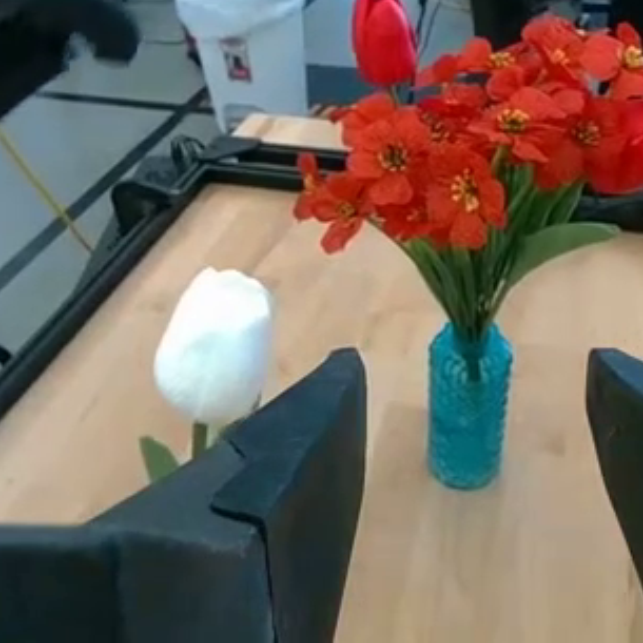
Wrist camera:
(1) is a 2.9 centimetres opening between the fingers wide enough for the blue vase?
[a] No
[b] Yes
Solution: a
(2) Which direction, right or left, gets the red flower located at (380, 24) over to the broad green leaf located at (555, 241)?
[a] right
[b] left
Solution: a
(3) To get to the red flower, what vertical direction in the photo does the broad green leaf need to move in?
[a] down
[b] up
Solution: b
